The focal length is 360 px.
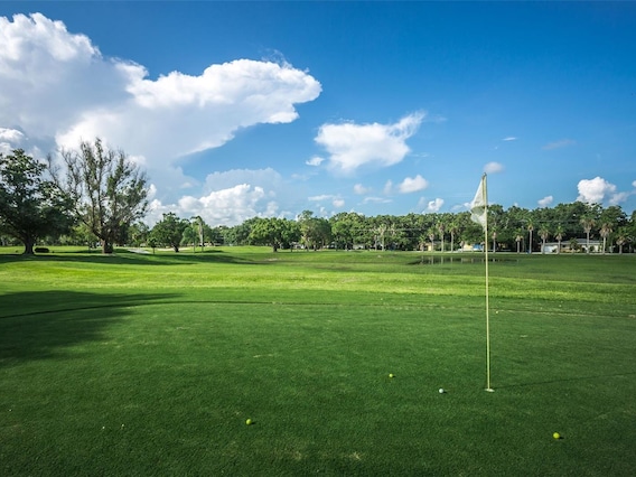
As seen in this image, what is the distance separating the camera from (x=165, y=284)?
24.1 m

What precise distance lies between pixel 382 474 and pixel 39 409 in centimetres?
471

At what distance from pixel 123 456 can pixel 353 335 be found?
6.34m

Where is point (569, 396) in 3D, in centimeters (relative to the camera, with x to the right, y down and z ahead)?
(392, 248, 569)

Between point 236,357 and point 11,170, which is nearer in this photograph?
point 236,357

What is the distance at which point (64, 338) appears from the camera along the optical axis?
28.1ft

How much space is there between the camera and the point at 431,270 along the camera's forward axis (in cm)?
4258

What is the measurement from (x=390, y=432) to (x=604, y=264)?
2420 inches

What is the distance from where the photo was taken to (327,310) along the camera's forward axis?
44.0ft

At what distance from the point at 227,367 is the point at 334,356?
2.19 metres

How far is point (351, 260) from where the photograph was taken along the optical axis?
6693cm

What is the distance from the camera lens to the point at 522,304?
16.6m

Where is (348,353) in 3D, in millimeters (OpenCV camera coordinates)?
(661, 2501, 7791)

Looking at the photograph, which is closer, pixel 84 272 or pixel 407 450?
pixel 407 450

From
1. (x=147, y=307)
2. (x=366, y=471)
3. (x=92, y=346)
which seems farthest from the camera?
(x=147, y=307)

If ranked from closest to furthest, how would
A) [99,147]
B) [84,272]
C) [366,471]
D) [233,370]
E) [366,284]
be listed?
[366,471], [233,370], [366,284], [84,272], [99,147]

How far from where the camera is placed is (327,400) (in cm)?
535

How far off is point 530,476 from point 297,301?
12514mm

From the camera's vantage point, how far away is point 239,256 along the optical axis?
2907 inches

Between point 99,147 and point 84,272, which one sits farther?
point 99,147

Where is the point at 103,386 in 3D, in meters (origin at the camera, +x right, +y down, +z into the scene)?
(-3.48, 2.41, 5.71)

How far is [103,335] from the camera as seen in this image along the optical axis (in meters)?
8.97

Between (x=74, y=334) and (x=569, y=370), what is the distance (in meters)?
11.2
